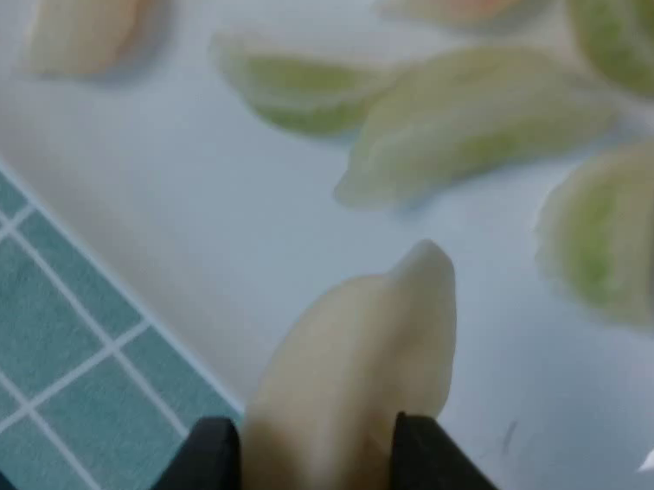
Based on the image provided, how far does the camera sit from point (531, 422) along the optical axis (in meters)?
0.236

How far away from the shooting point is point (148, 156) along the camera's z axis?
0.238 metres

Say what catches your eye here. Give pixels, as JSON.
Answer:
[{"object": "whitish dumpling", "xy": [362, 347]}]

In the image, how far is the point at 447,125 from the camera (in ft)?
0.682

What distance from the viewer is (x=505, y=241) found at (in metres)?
0.221

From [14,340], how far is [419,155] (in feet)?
0.525

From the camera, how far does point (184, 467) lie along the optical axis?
0.095m

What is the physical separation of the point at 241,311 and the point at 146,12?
0.310 feet

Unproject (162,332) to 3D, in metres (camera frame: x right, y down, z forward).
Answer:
(-0.055, 0.029, 0.258)

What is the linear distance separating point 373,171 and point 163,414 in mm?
119

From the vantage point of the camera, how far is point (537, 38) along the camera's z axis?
0.666 feet

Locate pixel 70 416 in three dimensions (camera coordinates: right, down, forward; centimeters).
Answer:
(-9.4, 6.3, 27.9)

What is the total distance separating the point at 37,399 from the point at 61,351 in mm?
24

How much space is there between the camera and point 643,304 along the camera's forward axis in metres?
0.216

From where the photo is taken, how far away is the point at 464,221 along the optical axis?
8.74 inches

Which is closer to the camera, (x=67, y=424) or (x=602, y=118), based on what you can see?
(x=602, y=118)
